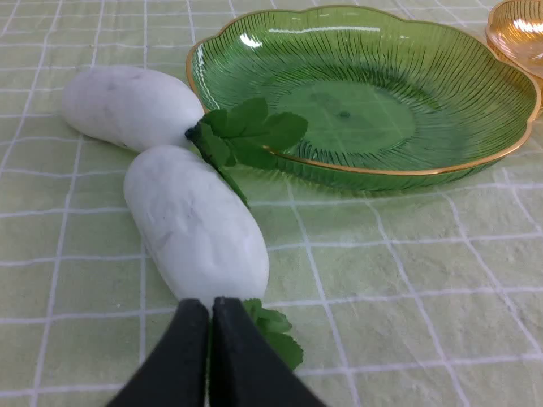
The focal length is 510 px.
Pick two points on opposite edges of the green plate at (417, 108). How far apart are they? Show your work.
Actual span ≈ 23.4 cm
Opposite edges: (187, 59), (527, 137)
Span in pixels = √((527 − 187)² + (137 − 59)²) = 349 px
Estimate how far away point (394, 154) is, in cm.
36.5
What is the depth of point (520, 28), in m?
0.47
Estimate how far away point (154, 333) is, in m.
0.26
